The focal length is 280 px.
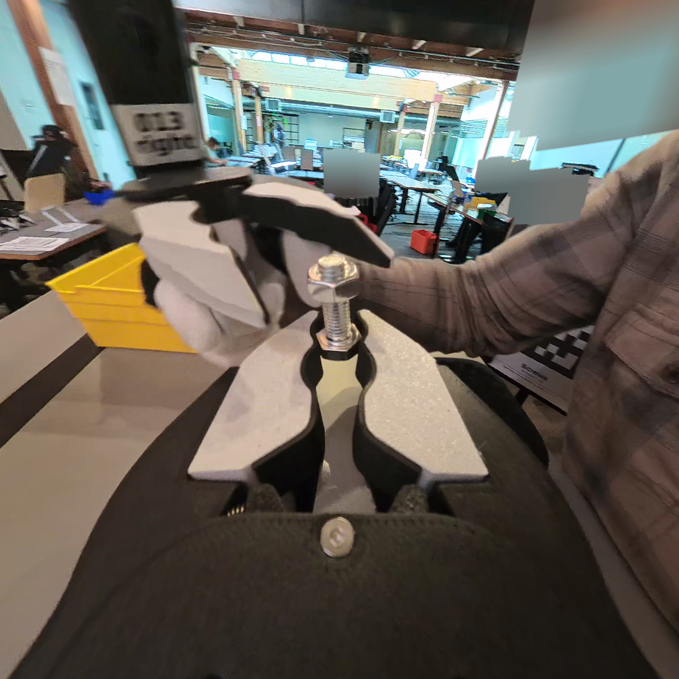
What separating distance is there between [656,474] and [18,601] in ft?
1.495

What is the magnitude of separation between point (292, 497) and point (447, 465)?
23.2 cm

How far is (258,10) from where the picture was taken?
291.6 centimetres

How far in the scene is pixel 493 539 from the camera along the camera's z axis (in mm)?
49

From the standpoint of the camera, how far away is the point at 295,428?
7.2cm

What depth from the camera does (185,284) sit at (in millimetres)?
97

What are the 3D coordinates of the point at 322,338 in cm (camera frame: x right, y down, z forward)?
(-0.7, 0.0, 11.0)

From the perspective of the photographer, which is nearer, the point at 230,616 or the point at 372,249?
the point at 230,616

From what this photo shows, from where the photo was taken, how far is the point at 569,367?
2.054 feet

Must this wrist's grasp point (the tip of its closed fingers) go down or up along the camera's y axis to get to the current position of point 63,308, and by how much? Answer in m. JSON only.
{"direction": "up", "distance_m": 0.043}

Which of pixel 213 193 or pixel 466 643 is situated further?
pixel 213 193

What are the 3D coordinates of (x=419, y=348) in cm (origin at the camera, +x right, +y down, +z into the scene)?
(2.9, 0.3, 10.1)

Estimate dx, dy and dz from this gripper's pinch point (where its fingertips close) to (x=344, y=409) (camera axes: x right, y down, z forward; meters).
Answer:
(0.006, 0.097, 0.209)

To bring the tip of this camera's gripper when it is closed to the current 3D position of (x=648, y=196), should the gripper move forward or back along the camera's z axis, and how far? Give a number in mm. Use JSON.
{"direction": "forward", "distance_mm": 89}

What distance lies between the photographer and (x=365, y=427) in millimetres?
73

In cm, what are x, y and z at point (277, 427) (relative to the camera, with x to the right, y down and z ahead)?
(-1.6, 2.3, 7.3)

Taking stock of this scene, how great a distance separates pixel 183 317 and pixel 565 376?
2.535 ft

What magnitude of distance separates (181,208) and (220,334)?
58 millimetres

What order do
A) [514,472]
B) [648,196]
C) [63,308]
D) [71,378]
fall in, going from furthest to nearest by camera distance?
[63,308]
[71,378]
[648,196]
[514,472]

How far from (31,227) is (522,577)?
304.2 centimetres

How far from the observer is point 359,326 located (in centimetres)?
11.8

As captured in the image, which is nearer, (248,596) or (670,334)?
(248,596)

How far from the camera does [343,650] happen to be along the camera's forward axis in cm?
3.8

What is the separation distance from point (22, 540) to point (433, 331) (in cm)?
40.7

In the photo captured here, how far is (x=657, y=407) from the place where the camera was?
0.692 feet

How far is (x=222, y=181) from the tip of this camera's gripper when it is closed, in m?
0.099

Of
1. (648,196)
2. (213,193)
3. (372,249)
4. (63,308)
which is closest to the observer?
(372,249)
